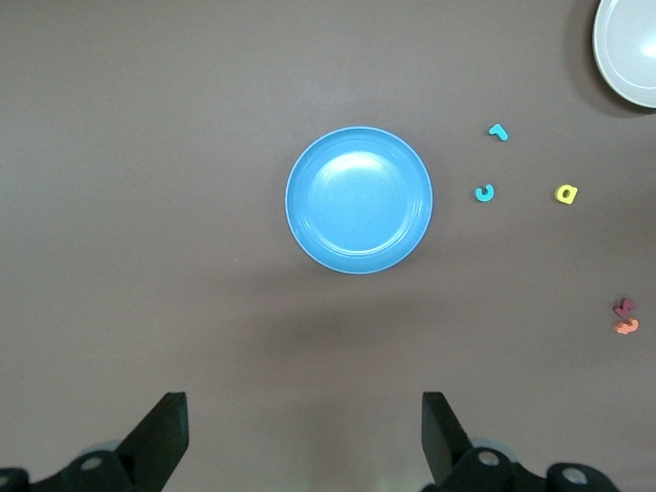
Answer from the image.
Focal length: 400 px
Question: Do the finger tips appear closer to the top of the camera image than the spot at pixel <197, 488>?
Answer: Yes.

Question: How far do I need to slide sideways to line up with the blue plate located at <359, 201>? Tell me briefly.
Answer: 48 mm right or so.

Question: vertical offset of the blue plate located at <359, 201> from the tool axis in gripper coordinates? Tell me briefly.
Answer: You'd move 96 mm up.

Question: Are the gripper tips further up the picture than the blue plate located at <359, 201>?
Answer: No.

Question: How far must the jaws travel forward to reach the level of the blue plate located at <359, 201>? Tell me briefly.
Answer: Around 394 mm forward.

